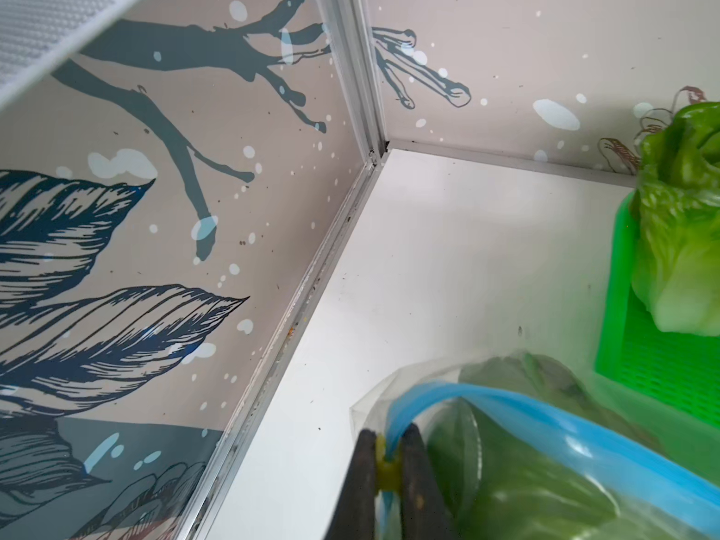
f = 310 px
Nearer to camera: point column 299, row 119, or point column 375, row 482?
Point column 375, row 482
how far is point column 349, row 475 from point column 185, row 510 in real life
Approximately 41.9 cm
Estimate the real-world distance between point column 375, row 482 and point column 115, row 375.
Approximately 28.7 cm
How far would I have to move to get from point column 299, row 119 to point column 355, row 269 in a straight line?
Approximately 18.9 cm
Estimate how far from the lens point column 362, row 486 is.
Approximately 7.2 cm
